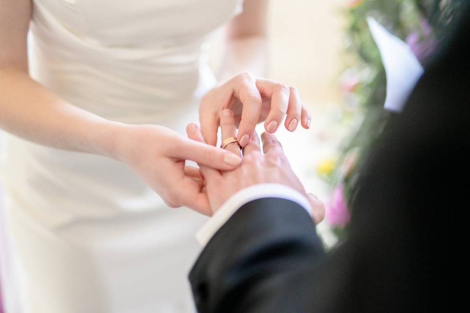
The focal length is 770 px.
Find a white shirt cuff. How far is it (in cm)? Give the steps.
Position in the image: (245, 200)
Opposite edges: (196, 234), (292, 188)
Apparent size = √((292 − 196)² + (234 − 188)²) = 106 px
True size ≈ 8.0 cm
Distance from the camera = focal length × true size / apparent size = 770 × 8.0 / 106 = 58.1 cm
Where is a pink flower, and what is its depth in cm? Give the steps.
Position in the image: (338, 209)
Opposite edges: (337, 226), (338, 185)
Apparent size = √((338 − 337)² + (226 − 185)²) = 41 px
True size ≈ 6.3 cm
Distance from the camera = focal length × true size / apparent size = 770 × 6.3 / 41 = 118.3 cm
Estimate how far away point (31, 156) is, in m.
0.872
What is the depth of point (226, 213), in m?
0.573
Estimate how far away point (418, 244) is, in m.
0.439
